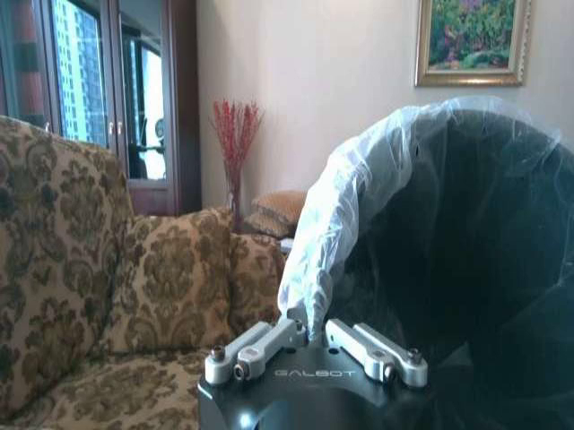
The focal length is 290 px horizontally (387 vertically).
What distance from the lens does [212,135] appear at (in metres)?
2.498

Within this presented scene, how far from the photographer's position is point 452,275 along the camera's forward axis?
264 mm

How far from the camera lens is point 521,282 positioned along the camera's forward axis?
240 mm

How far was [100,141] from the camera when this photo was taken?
2154 millimetres

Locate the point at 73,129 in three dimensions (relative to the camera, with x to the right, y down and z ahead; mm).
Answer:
(-1671, -509, 2199)

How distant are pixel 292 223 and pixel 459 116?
1649 mm

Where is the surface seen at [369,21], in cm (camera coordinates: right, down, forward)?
(60.9, -116.7, 228.2)

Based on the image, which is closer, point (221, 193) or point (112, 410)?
point (112, 410)

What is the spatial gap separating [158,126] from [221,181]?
1.982 feet

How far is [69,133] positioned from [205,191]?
3.387ft

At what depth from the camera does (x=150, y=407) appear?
70.9cm

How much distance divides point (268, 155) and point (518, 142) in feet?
7.563

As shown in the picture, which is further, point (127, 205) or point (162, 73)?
point (162, 73)

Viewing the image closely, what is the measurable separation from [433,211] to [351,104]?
2254 mm

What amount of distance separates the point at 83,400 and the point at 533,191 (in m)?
0.951

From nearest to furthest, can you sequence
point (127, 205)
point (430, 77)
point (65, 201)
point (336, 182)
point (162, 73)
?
1. point (336, 182)
2. point (65, 201)
3. point (127, 205)
4. point (162, 73)
5. point (430, 77)

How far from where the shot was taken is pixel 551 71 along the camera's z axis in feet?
7.187

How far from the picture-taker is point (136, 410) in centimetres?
69.9

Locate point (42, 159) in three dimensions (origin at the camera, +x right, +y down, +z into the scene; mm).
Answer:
(-754, -132, 871)

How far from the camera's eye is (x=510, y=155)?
0.725 ft

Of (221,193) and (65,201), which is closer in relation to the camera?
(65,201)

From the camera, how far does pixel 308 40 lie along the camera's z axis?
92.12 inches

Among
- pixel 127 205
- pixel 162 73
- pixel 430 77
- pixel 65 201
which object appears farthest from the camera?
pixel 430 77
